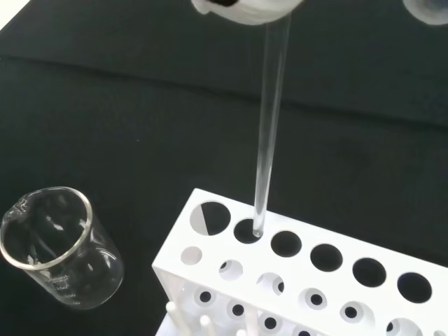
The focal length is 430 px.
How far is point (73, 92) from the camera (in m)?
0.55
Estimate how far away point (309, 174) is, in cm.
44.8
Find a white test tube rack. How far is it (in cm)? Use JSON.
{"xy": [306, 280], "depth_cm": 28.9}
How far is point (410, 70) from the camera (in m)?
0.53
